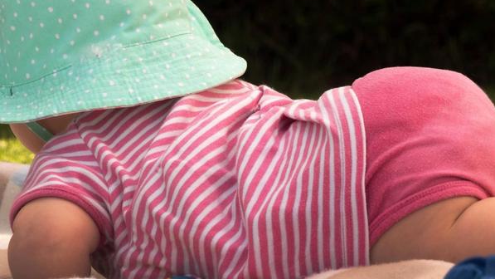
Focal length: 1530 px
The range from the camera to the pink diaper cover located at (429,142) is 1296 mm.
